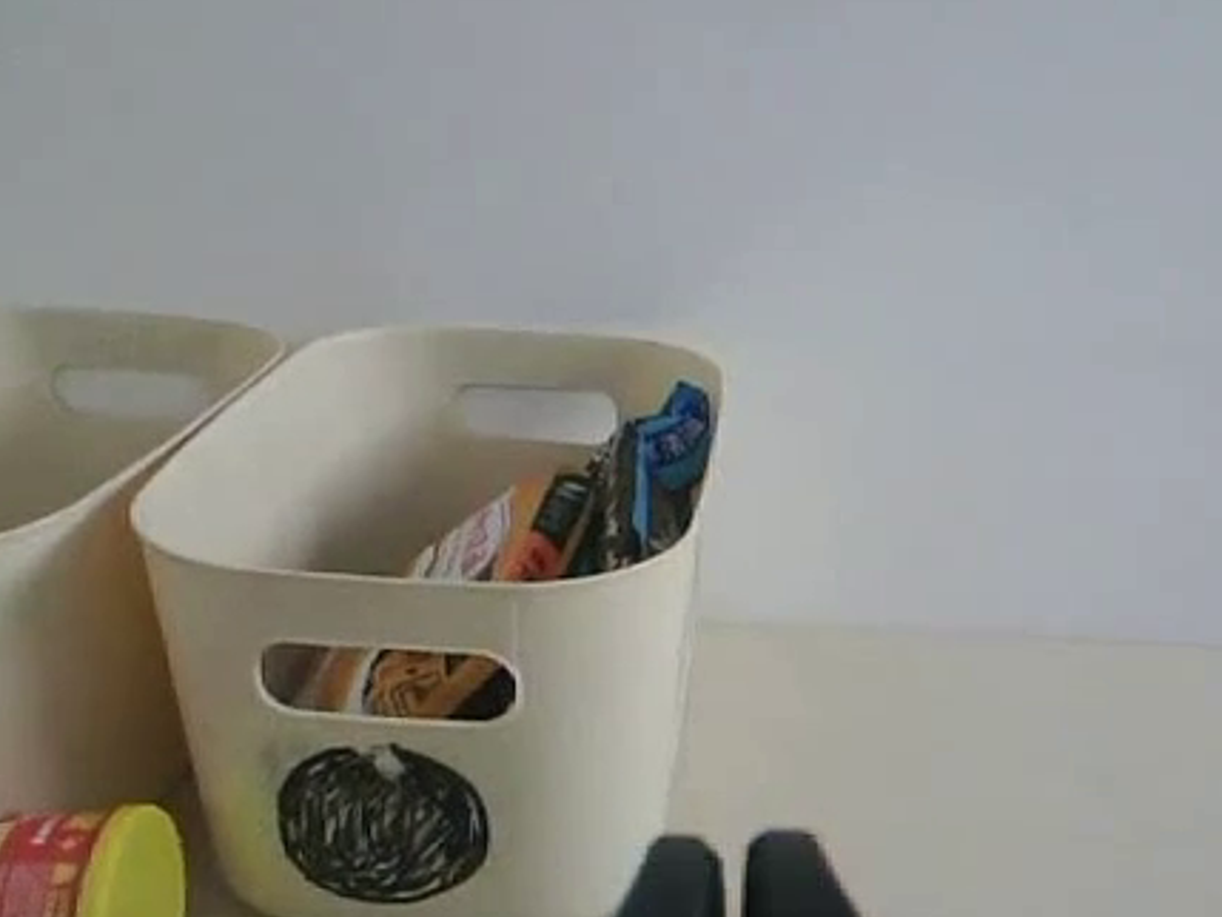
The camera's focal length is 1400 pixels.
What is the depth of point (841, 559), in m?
0.674
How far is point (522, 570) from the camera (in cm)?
48.5
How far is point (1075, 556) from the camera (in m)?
0.669
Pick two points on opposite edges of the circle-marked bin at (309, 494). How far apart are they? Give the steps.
Real span: about 16.3 cm
Edge pixels: (158, 606), (687, 647)
Apparent span = sqrt((687 - 158)^2 + (647 - 606)^2) = 531 px
